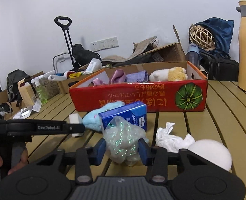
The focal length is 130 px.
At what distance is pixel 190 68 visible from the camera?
343mm

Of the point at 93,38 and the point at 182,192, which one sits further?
the point at 93,38

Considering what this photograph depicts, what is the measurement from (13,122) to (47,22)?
1.44 m

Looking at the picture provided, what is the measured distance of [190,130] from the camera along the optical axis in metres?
0.19

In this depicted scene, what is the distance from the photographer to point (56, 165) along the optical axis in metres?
0.06

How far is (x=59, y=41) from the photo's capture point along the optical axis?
42.86 inches

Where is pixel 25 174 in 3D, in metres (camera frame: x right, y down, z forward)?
(-0.054, 0.039, 0.045)

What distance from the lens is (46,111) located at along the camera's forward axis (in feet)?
1.34

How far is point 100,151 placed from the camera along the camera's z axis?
0.342 feet

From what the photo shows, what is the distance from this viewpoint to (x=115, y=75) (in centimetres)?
37.4

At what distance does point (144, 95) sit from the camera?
252 millimetres

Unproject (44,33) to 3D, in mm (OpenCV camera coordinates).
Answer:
(-854, -759, 1080)

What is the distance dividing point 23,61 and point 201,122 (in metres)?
1.94

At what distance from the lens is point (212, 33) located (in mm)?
584

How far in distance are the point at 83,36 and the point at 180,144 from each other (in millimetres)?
1176

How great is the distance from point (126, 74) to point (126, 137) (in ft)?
1.11

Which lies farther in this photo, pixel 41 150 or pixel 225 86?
pixel 225 86

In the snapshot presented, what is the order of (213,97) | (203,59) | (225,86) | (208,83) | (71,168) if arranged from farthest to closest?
(203,59) > (208,83) > (225,86) > (213,97) > (71,168)

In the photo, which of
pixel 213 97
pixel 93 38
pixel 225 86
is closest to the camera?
pixel 213 97

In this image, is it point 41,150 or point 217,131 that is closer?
point 217,131

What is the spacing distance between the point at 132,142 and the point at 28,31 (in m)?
1.79

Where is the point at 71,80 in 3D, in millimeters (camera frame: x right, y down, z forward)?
(-219, -85, 516)

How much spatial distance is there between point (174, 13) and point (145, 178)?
105.7 centimetres
